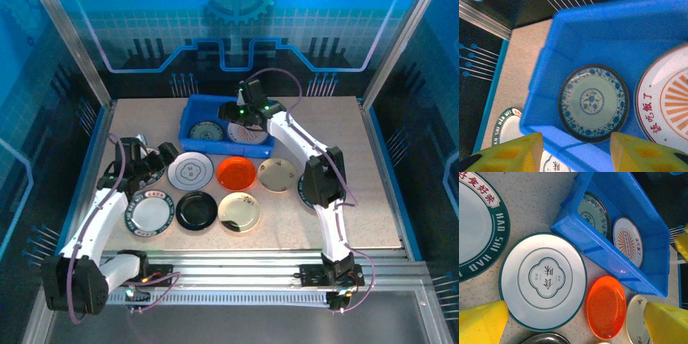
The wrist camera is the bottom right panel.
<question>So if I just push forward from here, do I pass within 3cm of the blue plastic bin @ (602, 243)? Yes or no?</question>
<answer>no</answer>
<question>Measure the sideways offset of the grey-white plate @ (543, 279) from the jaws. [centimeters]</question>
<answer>left: 6.1cm</answer>
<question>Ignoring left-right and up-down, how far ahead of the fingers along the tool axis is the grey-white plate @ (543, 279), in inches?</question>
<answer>5.8in</answer>
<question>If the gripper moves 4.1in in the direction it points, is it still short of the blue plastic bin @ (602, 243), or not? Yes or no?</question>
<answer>yes</answer>
